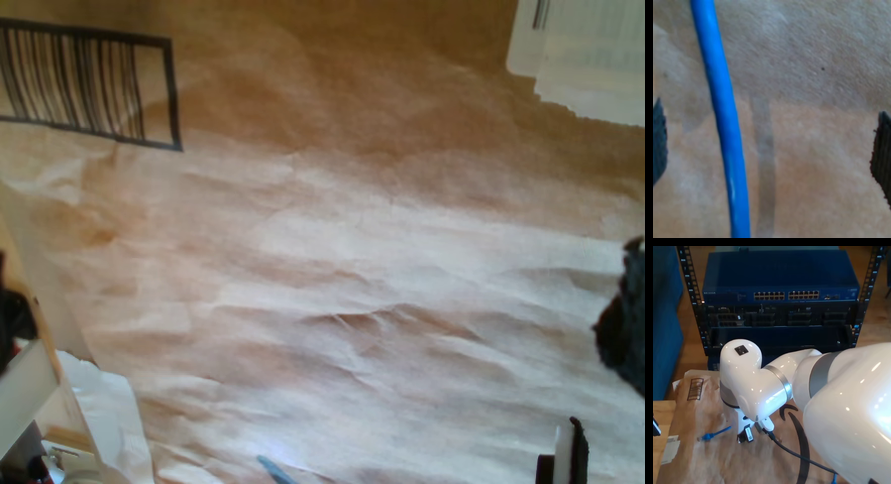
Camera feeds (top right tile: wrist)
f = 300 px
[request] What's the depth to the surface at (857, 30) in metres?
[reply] roughly 0.140 meters
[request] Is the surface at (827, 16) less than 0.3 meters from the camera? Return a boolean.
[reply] true
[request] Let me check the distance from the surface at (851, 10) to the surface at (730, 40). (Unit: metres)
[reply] roughly 0.059 meters
